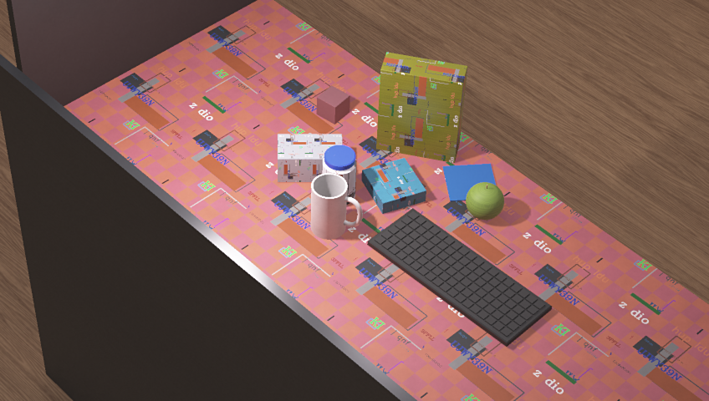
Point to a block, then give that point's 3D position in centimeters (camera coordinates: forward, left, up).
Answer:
(333, 104), at (329.2, 4.4, 20.0)

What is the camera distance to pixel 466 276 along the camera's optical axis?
3012 millimetres

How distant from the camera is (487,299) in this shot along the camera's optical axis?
2970 millimetres

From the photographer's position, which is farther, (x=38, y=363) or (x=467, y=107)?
(x=467, y=107)

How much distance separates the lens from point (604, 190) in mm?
4358

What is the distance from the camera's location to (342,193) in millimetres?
3019

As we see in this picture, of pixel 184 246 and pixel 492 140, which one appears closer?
pixel 184 246

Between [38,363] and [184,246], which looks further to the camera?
[38,363]

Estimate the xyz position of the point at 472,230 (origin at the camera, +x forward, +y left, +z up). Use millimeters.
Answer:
(3118, -233, -60)

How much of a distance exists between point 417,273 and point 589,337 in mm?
347

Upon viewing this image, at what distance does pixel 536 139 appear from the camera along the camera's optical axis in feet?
14.747

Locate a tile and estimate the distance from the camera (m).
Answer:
(466, 179), 3.216 m

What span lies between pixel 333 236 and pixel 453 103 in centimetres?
36.0

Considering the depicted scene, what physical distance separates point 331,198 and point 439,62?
1.210 ft

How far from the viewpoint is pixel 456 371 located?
112.93 inches

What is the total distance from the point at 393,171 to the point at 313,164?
0.163 metres

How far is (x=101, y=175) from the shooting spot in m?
3.017

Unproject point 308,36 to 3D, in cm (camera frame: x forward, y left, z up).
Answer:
(352.5, 10.2, 36.7)

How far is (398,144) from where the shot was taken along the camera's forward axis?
10.666ft
